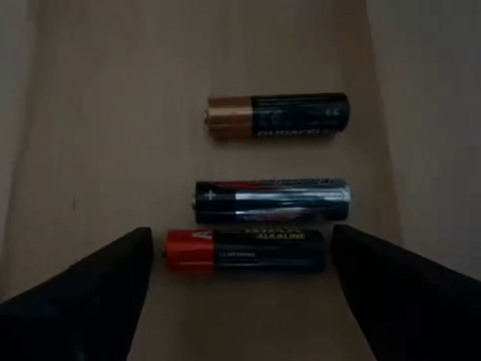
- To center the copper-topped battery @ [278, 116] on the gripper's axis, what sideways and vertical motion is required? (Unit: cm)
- Right 1.1 cm and up 3.9 cm
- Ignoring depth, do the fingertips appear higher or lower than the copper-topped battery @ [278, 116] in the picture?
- Lower
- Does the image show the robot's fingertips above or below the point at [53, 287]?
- Above
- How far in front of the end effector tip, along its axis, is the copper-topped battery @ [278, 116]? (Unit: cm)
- Roughly 1.3 cm
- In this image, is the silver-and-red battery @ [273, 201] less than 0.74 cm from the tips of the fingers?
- Nope
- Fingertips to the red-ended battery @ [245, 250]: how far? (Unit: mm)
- Roughly 10 mm
